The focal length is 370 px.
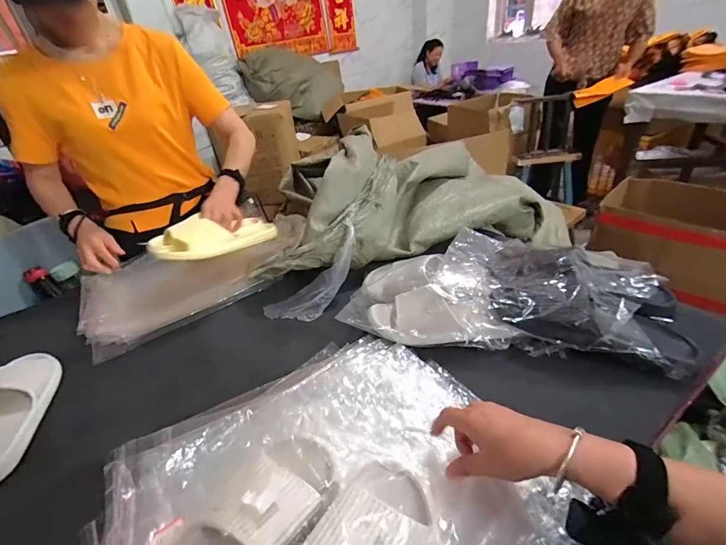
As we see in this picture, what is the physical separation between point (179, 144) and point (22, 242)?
909 millimetres

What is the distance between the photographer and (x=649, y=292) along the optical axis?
1.849 ft

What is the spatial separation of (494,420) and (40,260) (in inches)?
64.73

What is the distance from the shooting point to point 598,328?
51.1 centimetres

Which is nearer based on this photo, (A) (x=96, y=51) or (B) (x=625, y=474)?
(B) (x=625, y=474)

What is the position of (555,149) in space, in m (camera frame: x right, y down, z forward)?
(1.116, -0.711, 2.126)

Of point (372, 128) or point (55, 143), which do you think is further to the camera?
point (372, 128)

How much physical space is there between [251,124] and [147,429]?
1477 millimetres

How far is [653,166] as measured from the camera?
1.88m

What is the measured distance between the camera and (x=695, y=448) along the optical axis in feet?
2.44

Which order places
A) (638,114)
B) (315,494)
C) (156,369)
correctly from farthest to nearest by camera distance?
1. (638,114)
2. (156,369)
3. (315,494)

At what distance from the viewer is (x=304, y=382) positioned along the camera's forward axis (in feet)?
1.77

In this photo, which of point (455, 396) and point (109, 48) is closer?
point (455, 396)

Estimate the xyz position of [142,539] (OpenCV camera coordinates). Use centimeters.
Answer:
(-24.2, 29.3, 40.2)

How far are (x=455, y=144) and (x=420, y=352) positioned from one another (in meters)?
0.67

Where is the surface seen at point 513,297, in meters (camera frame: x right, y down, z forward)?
(0.239, 0.040, 0.583)

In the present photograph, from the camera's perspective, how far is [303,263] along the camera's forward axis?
736 millimetres

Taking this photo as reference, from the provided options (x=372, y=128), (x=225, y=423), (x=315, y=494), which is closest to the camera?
(x=315, y=494)

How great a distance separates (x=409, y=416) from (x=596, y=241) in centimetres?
154.0

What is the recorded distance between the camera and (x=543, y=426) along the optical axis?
355mm

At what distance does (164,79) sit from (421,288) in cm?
74.0

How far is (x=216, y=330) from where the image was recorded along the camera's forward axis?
69.1 cm

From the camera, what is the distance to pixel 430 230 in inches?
32.60
